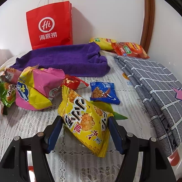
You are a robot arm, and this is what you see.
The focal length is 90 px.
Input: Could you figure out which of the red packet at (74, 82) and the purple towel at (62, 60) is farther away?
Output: purple towel
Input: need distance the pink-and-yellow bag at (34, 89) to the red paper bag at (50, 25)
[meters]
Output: 0.371
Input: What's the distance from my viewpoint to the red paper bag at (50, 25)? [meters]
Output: 0.286
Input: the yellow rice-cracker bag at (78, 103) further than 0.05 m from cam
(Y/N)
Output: Y
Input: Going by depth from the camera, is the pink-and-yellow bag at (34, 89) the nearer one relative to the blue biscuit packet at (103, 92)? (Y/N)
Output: Y
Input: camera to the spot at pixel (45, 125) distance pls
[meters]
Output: 0.115
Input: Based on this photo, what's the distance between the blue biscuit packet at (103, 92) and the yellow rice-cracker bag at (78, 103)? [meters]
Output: 0.071
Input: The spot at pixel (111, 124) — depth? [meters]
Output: 0.093
